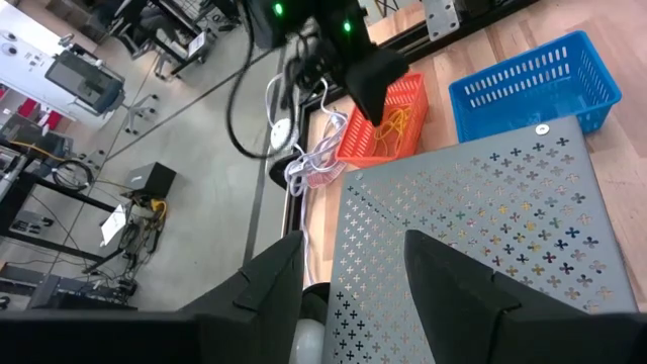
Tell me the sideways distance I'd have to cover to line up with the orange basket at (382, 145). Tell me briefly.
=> Roughly 8.1 centimeters right for the orange basket.
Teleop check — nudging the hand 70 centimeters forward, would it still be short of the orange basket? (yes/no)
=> No
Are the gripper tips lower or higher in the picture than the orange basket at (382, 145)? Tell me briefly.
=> The gripper tips are lower in the picture.
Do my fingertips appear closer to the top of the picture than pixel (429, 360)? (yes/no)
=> Yes.
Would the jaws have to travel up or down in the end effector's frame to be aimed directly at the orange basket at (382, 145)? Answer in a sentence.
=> It's down.
